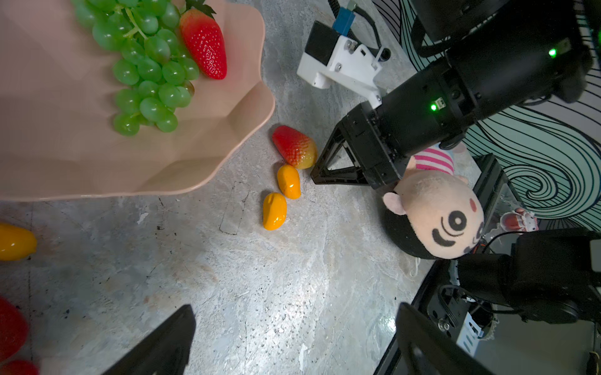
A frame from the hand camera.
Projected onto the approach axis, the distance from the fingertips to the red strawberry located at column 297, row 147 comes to 7.0 inches.
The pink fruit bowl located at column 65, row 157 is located 7.8 inches from the end effector's fingertips.
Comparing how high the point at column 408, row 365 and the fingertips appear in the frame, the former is lower.
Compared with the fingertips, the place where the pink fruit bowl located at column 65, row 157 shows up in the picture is higher.
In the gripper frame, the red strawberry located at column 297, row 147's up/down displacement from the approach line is 0.9 inches up.
